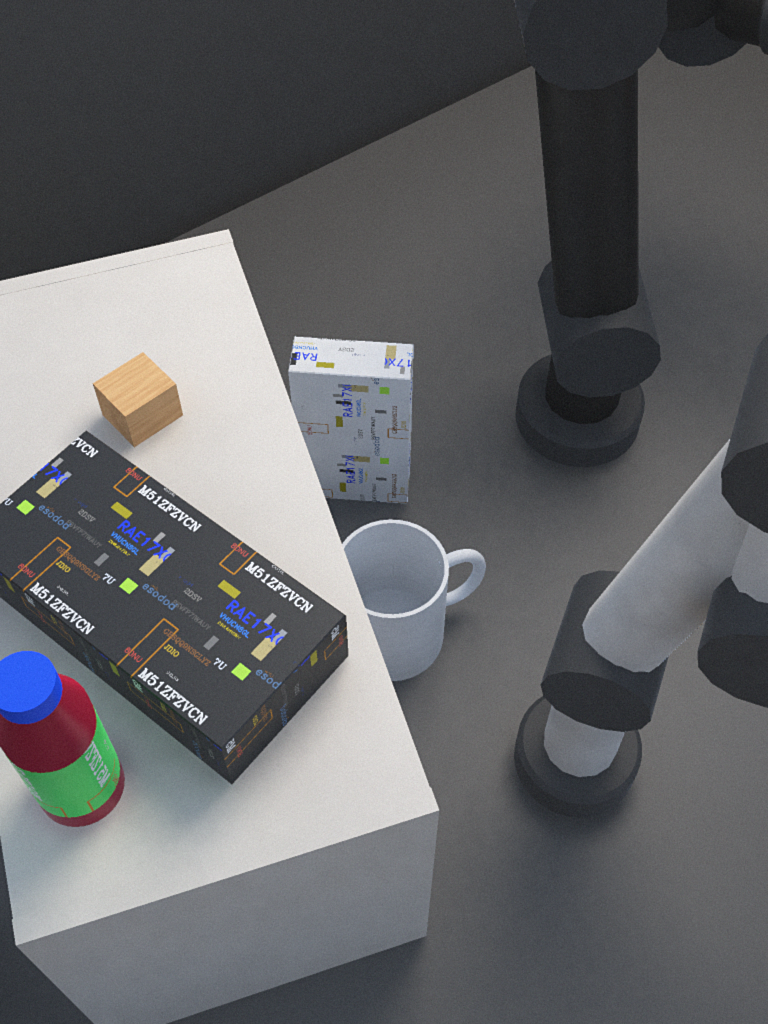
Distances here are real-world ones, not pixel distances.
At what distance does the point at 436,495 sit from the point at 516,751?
25.1cm

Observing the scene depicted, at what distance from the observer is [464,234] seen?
1.231m

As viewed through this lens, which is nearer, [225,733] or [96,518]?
[225,733]

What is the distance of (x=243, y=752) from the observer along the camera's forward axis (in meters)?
0.633

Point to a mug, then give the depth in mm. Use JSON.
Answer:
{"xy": [403, 584], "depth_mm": 989}

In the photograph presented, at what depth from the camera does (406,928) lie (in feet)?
2.673

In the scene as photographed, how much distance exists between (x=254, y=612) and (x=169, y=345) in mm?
248

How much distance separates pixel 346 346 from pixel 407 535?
151mm

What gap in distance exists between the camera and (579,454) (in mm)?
1051

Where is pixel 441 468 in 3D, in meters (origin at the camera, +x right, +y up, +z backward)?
(0.051, 0.038, -1.070)

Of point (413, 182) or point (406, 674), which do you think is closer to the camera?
point (406, 674)

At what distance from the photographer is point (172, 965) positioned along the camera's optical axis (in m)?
0.713

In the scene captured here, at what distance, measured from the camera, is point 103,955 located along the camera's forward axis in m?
0.657

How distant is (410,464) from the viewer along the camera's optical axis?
1.072m

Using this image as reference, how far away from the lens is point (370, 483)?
1.028 meters

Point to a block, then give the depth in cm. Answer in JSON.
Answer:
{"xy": [138, 399], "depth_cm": 75.1}

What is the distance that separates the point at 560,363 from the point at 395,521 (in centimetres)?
18.6

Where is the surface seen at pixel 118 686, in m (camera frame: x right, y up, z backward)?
(-0.145, -0.095, -0.663)

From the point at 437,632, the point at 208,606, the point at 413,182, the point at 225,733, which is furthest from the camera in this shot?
the point at 413,182
